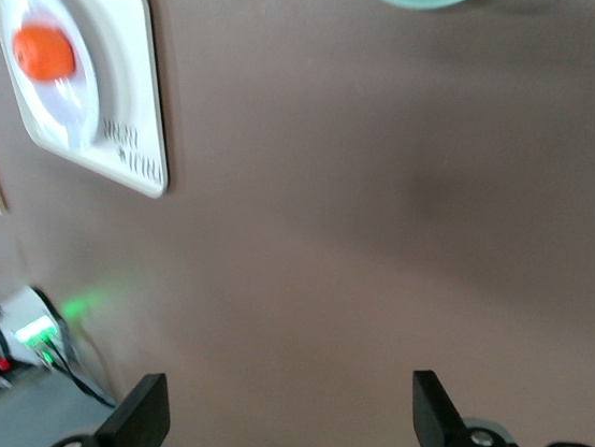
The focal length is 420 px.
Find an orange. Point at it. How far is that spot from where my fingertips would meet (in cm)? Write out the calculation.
Where the fingertips would meet: pixel (292, 377), depth ≈ 16.4 cm
Orange: pixel (43, 53), depth ≈ 54.3 cm
Ahead = object depth − fingertip depth = 54.3 − 16.4 = 37.9 cm
Right of the fingertips ≈ -35.3 cm
Down from the fingertips ≈ -28.8 cm
Total distance = √(ahead² + right² + down²) = √(37.9² + (-35.3)² + (-28.8)²) = 59.3 cm
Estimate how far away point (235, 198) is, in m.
0.505
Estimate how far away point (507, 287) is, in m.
0.350
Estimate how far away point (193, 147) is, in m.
0.515
